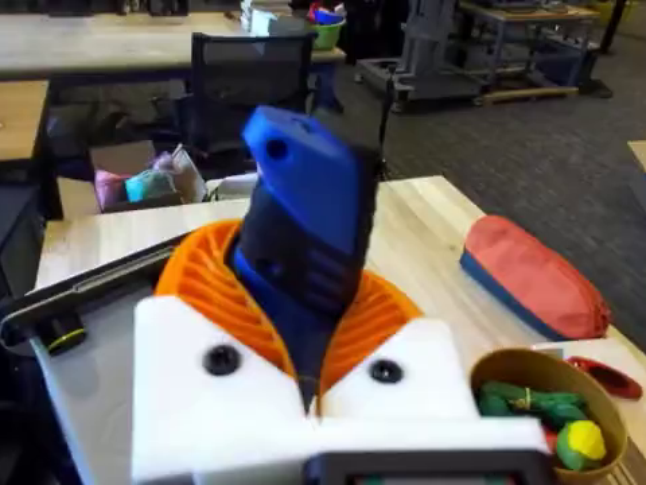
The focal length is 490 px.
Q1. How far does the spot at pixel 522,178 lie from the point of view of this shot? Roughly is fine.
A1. That's 311 cm.

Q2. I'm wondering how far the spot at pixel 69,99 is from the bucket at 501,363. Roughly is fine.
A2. 280 cm

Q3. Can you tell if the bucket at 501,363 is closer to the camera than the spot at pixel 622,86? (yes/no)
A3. Yes

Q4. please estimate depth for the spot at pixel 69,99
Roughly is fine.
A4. Maybe 265 cm.

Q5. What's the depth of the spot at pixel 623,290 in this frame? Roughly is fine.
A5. Approximately 228 cm.

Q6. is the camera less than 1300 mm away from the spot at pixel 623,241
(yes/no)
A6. No

